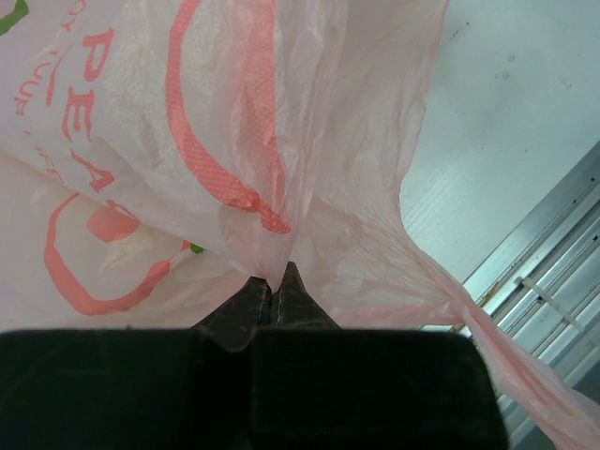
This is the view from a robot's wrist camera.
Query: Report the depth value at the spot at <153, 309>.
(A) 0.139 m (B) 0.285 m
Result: (B)
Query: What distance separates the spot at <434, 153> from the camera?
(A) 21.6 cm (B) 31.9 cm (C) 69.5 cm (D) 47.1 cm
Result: (B)
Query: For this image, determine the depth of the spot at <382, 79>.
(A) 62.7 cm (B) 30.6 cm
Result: (B)
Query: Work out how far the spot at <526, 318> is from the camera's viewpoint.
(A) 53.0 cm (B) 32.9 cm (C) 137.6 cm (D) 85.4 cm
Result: (B)
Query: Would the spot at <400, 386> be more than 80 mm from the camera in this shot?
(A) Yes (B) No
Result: (B)
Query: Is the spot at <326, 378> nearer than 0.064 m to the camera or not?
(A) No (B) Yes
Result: (B)
